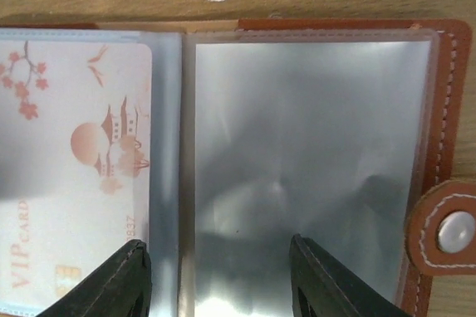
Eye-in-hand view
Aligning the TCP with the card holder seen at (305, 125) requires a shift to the right.
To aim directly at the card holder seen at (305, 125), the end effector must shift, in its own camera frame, up.
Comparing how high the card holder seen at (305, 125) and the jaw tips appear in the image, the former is higher.
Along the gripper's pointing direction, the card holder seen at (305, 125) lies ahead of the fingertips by 1.1 cm.
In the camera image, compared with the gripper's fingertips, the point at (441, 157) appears higher.
